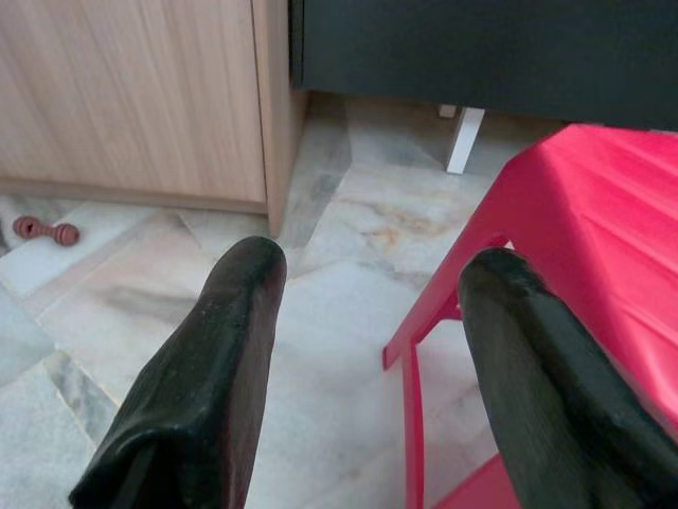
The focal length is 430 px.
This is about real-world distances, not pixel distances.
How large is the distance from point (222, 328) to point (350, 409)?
604mm

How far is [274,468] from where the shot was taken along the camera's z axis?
0.568 m

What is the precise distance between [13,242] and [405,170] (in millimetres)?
795

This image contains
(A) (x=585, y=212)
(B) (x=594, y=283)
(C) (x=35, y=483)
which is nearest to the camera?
(B) (x=594, y=283)

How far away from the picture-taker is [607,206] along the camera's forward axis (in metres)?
0.274

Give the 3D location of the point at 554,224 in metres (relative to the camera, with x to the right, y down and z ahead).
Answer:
(0.137, -0.019, 0.275)

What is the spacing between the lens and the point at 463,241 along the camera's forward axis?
43.8 cm

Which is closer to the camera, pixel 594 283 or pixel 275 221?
pixel 594 283

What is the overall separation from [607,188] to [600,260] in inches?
3.03

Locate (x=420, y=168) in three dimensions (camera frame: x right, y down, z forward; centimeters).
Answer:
(18.3, -20.1, 101.1)

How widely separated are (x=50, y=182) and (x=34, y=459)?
18.04 inches

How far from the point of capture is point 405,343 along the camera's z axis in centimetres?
58.9

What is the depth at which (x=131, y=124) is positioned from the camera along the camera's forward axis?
0.649 meters

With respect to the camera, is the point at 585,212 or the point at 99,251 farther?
the point at 99,251

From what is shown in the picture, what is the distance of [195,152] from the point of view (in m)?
0.681

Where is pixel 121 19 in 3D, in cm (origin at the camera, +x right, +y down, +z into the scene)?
(-27.6, -29.2, 53.3)

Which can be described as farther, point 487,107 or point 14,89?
point 487,107

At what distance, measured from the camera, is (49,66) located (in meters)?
0.585

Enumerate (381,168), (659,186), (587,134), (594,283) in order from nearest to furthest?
(594,283) < (659,186) < (587,134) < (381,168)

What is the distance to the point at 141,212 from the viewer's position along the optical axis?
0.842 metres

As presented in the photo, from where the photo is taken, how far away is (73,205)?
83.8 cm

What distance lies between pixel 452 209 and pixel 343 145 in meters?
0.310

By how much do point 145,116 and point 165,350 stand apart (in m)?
0.670
